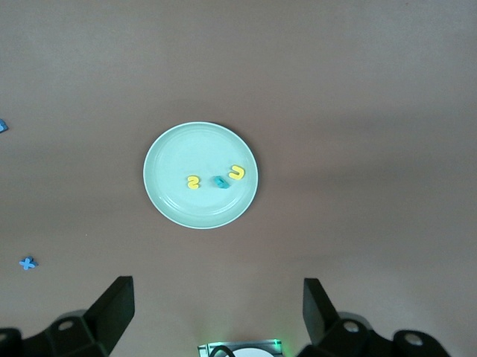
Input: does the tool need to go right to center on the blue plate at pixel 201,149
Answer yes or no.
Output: no
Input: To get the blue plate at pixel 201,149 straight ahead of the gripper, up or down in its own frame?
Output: up
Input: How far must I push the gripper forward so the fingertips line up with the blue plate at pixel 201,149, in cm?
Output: approximately 35.1 cm
